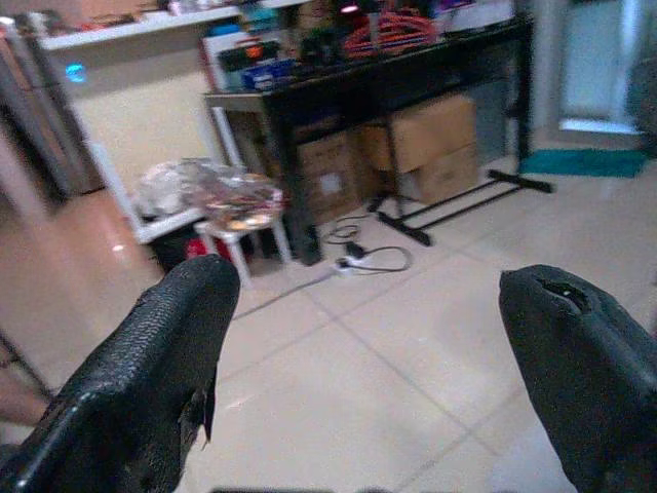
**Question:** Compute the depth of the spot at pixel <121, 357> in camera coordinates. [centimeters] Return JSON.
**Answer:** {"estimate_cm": 6.2}

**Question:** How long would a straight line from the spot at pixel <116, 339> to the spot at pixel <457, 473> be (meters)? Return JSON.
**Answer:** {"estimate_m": 0.950}

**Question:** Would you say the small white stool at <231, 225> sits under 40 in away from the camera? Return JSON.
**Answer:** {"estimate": false}

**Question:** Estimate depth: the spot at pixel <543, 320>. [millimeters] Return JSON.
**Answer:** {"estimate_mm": 81}

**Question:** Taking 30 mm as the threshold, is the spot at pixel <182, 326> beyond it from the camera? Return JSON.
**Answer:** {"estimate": true}

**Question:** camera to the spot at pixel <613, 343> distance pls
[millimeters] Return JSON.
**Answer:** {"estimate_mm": 67}

